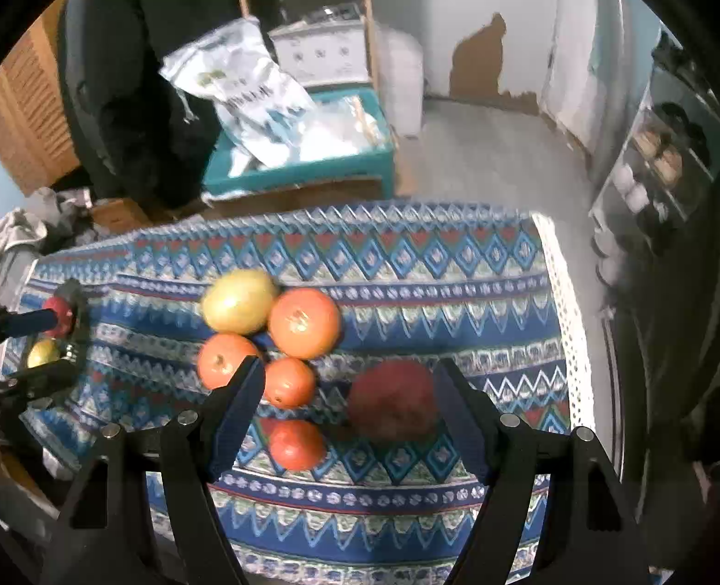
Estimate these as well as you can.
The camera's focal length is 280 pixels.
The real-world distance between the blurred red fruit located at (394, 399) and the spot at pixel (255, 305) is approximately 14.8 centimetres.
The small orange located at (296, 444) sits 19.7 centimetres from the camera.
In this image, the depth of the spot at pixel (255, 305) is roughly 25.0 centimetres.
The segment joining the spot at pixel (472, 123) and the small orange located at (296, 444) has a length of 144.0 centimetres.
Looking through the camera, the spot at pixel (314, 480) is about 21.2 centimetres away.
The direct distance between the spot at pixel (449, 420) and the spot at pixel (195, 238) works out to 37.1 centimetres.
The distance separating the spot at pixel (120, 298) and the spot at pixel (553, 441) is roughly 45.8 centimetres.
